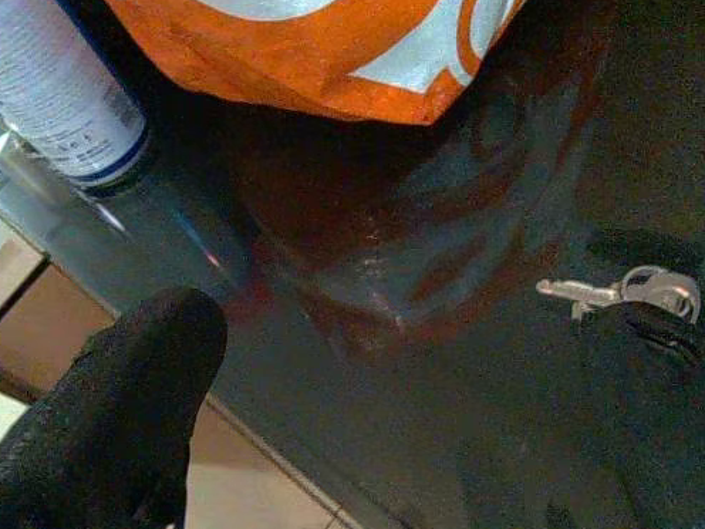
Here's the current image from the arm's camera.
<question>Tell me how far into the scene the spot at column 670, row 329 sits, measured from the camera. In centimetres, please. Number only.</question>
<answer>8</answer>
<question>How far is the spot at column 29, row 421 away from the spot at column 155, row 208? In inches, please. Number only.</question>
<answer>10</answer>
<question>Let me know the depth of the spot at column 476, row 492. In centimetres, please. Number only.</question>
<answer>19</answer>
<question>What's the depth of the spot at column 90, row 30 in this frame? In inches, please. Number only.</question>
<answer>11</answer>
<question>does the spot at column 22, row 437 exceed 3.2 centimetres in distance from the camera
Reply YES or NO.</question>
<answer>YES</answer>
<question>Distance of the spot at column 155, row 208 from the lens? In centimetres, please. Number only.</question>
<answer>31</answer>
